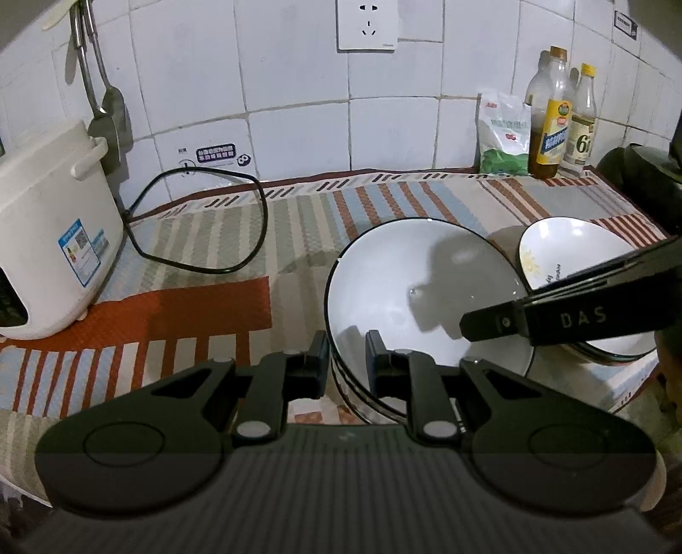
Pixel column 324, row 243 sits 377 mm from the camera.
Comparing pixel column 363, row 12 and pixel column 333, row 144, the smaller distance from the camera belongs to pixel column 363, row 12.
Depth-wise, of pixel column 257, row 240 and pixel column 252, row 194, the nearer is pixel column 257, row 240.
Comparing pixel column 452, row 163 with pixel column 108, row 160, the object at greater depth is pixel column 452, row 163.
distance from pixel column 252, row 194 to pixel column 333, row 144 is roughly 147 mm
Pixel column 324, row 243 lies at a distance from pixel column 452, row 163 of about 315 mm.
